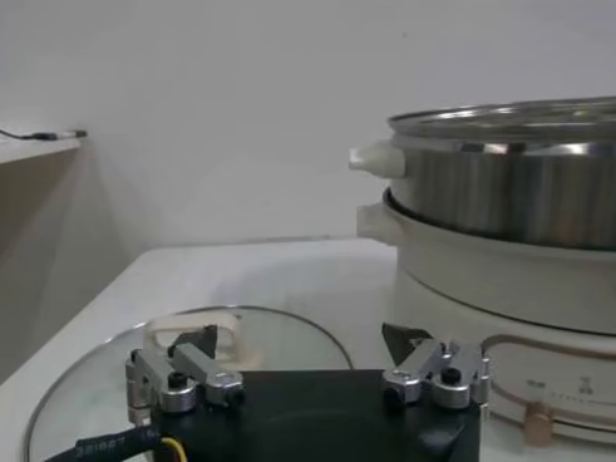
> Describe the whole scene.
A robot gripper faces a white surface against a plain, pale wall. A glass lid with a cream handle lies on the surface at the left, and a white electric cooker with a metal steamer section stands at the right. A dark cable rests on a white shelf at the far left.
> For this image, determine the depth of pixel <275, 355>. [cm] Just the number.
41.2
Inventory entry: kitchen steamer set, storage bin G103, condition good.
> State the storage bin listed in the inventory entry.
G103
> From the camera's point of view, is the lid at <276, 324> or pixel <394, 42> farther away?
pixel <394, 42>
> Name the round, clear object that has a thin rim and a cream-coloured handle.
A glass lid
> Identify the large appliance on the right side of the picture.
An electric cooker with a steamer
